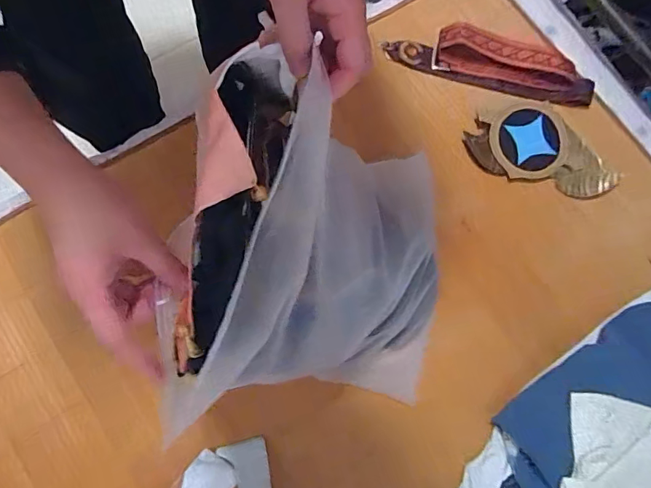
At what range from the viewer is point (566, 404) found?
22.31 inches

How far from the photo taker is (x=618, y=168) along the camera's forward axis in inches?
27.67

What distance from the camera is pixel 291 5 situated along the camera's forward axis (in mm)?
301

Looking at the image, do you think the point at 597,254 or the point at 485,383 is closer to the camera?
the point at 485,383

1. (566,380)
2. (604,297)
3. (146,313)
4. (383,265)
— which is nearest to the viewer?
(146,313)

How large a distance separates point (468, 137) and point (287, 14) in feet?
1.46

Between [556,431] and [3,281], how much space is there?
0.71 metres

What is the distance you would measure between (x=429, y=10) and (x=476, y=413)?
0.63 metres

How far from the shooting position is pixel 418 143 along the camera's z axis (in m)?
0.65

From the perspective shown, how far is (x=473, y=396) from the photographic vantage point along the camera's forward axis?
604 mm

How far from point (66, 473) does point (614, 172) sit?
82.5 centimetres

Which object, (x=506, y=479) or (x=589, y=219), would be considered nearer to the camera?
(x=506, y=479)

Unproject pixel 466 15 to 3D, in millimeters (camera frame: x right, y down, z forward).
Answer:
(229, -376, 781)

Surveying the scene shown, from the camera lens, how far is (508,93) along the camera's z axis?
2.319 ft

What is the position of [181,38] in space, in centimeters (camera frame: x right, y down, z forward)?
(-35.2, -50.0, 109.4)

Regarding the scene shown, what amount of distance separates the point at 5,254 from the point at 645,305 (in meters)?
0.84

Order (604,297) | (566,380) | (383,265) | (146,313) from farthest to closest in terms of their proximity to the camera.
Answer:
(604,297) → (566,380) → (383,265) → (146,313)

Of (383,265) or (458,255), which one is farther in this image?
(458,255)

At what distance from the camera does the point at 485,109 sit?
69.7cm

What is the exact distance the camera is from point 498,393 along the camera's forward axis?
1.974 feet

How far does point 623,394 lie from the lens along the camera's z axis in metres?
0.57

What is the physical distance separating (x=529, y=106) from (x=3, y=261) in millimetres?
768

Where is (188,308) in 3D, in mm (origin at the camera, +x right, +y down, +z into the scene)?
(-102, 48, 335)
